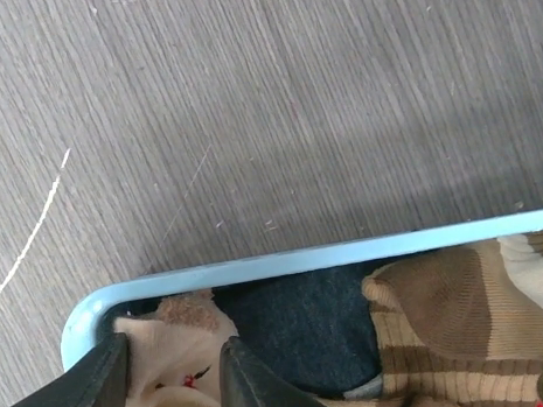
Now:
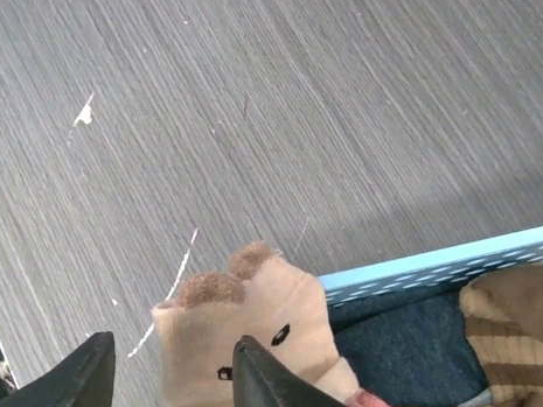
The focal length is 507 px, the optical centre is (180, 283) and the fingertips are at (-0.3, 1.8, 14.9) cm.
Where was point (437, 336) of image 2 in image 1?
[335, 314]
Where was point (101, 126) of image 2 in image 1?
out of view
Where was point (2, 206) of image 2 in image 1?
out of view
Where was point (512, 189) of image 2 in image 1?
[464, 122]
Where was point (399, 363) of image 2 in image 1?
[287, 343]
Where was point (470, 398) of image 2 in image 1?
[358, 385]
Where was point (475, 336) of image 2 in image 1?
[380, 312]
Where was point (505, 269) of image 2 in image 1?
[420, 258]
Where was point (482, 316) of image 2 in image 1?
[387, 306]
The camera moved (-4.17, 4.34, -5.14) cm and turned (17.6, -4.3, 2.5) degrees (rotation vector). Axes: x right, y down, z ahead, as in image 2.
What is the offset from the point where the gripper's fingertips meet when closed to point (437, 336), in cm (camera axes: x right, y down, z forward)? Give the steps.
Same point in image 1: (335, 314)
Lens distortion: small
Corrected for the turn = (335, 314) rotated by (-17.6, 4.3, -2.5) degrees = (395, 473)
Parallax in y = 473 - 336 = 137 px
Pixels from centre = 473 - 283 = 190 px
Depth = (focal length × move down - pixels from centre × move ahead) / parallax = (507 × 4.34 - 190 × (-5.14)) / 137 = (2200.38 - (-976.6)) / 137 = 3176.98 / 137 = 23.2 cm
Right of the camera = (x - centre x) × depth / focal length = (437 - 180) × 23.2 / 507 = 11.8 cm
Down from the camera = (y - centre y) × depth / focal length = (336 - 283) × 23.2 / 507 = 2.4 cm
From the fingertips = (right, down, depth) - fingertips = (11.8, 2.4, 23.2) - (-0.3, 1.8, 14.9) = (12.1, 0.6, 8.3) cm
Would the fingertips close on that exact spot? no
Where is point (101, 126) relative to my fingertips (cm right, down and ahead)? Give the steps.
Same point in image 1: out of view, so can't triangulate
Depth by eye ≈ 29.5 cm
Right of the camera = (x - centre x) × depth / focal length = (101 - 180) × 29.5 / 507 = -4.6 cm
Down from the camera = (y - centre y) × depth / focal length = (126 - 283) × 29.5 / 507 = -9.1 cm
From the fingertips = (right, down, depth) - fingertips = (-4.6, -9.1, 29.5) - (-0.3, 1.8, 14.9) = (-4.3, -10.9, 14.6) cm
Would the fingertips close on that exact spot? no
